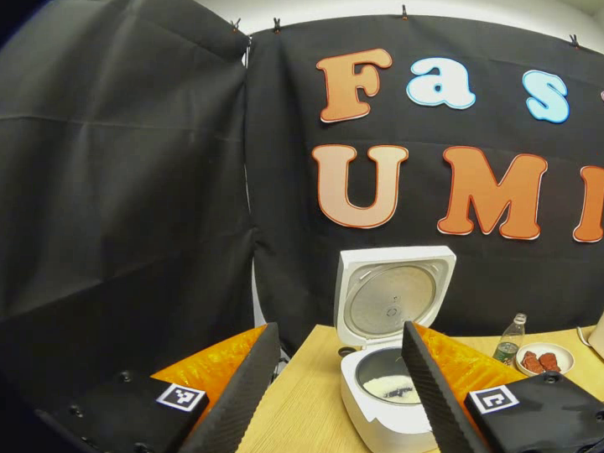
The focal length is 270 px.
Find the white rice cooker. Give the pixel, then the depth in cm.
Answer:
[387,408], 33.0 cm

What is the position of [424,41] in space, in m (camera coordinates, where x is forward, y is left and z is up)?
(0.677, -0.411, 0.769)

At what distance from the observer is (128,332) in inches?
21.77

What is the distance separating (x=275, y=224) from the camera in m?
1.053

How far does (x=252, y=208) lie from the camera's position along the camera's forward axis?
1064 millimetres

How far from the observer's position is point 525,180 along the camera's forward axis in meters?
0.613

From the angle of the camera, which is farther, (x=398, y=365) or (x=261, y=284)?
(x=261, y=284)

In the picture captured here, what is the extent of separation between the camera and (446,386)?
7.3cm

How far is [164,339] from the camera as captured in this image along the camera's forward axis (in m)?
0.663

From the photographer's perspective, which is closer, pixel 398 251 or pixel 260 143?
pixel 398 251

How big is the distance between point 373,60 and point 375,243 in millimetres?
756

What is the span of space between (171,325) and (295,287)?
54.3cm

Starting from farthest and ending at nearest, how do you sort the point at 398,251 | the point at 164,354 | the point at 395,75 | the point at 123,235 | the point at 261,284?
the point at 261,284
the point at 395,75
the point at 164,354
the point at 123,235
the point at 398,251

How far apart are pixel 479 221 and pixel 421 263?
42.4 centimetres

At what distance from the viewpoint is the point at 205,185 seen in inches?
33.49

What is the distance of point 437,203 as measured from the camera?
2.485 feet

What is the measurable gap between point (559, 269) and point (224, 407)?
1.037 m

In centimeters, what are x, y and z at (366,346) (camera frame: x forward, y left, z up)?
(50.6, -12.7, -29.0)
